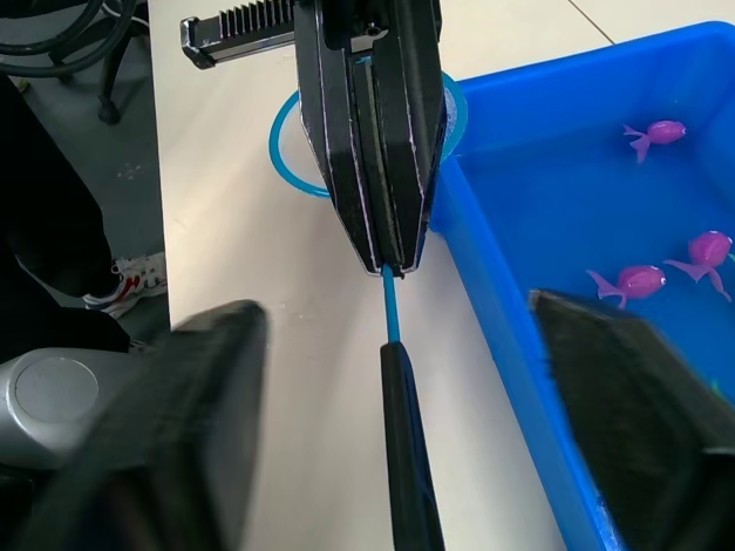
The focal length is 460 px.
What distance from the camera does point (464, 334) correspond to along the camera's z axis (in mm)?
278

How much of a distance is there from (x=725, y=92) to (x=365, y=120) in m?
0.294

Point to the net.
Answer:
[300,138]

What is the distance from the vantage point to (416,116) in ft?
0.341

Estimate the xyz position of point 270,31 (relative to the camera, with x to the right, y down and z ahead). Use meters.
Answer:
(-0.029, -0.072, 0.134)

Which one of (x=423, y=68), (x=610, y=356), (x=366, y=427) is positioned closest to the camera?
(x=610, y=356)

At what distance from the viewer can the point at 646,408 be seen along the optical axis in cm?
6.2

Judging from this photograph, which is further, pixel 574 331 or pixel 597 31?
pixel 597 31

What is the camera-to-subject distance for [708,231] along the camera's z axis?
27.8 cm

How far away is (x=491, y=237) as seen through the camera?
22.4 centimetres

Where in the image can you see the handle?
(405, 437)

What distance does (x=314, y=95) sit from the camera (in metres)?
0.109

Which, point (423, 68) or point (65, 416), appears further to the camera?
point (65, 416)

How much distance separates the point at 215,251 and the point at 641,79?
0.318m

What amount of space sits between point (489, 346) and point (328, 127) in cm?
19.4

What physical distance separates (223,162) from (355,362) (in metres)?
0.213

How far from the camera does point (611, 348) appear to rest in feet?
0.230

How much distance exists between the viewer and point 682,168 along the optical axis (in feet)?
1.018

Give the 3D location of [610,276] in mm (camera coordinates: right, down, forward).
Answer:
(145, 0, 274)
